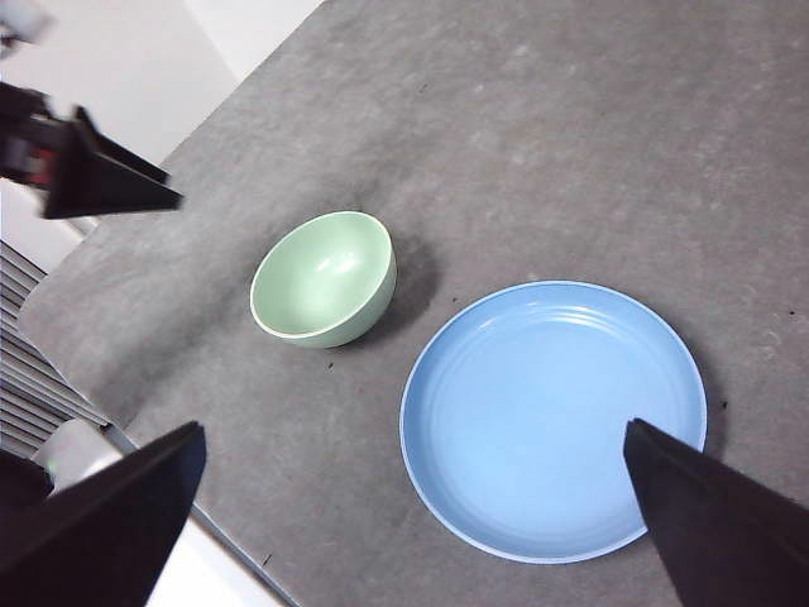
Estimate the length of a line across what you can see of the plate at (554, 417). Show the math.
Actual size ≈ 19.6 cm
Edges: (463, 539), (635, 301)
Size in the image = √((635 − 463)² + (539 − 301)²) = 294 px
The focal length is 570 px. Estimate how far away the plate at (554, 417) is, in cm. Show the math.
Distance from the camera = focal length × actual size ÷ size in the image = 570 × 19.6 ÷ 294 = 38.0 cm
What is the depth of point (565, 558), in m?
0.326
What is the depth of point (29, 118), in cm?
35.5
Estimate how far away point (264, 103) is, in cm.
80.1
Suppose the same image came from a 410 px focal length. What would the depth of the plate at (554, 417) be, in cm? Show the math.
Distance from the camera = focal length × actual size ÷ size in the image = 410 × 19.6 ÷ 294 = 27.3 cm
